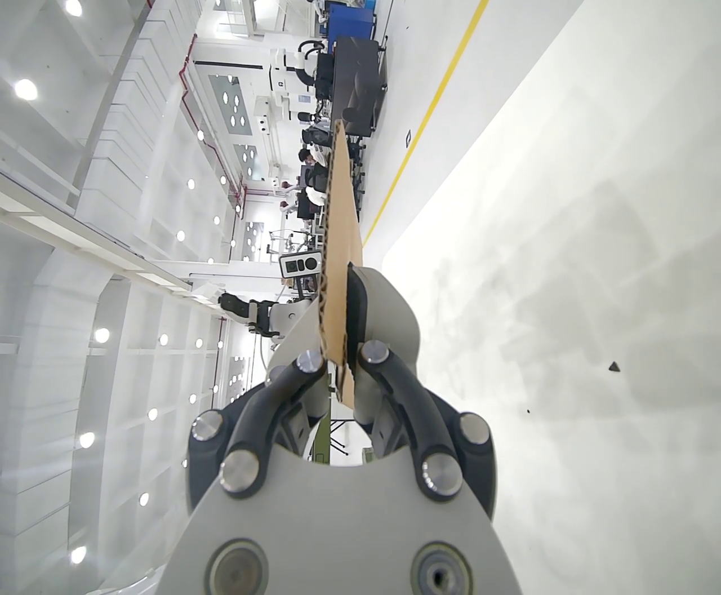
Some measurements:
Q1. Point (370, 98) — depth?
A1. It's about 2609 mm away.

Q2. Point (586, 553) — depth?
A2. It's about 179 mm away.

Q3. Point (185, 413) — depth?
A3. It's about 5088 mm away.

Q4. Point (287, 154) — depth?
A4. It's about 6014 mm away.

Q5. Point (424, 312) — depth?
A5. It's about 492 mm away.

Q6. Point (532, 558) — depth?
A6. It's about 230 mm away.

